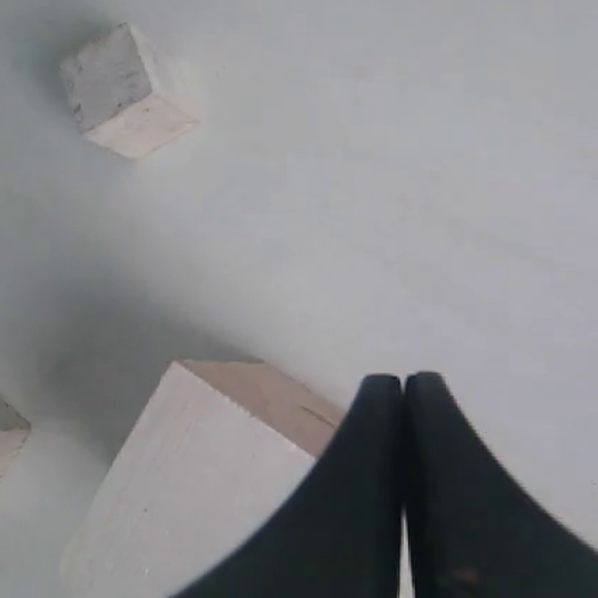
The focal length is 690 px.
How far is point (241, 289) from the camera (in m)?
0.323
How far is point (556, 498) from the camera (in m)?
0.275
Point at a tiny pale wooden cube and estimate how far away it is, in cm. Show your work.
Position in the image: (123, 87)
Opposite edges: (76, 119), (176, 66)
Size in the image = √((176 - 76)² + (119 - 66)²) = 113 px
Real size ≈ 5.5 cm
Depth = focal length · real size / size in the image = 690 · 5.5 / 113 = 33.6 cm
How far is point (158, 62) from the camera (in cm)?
33.1
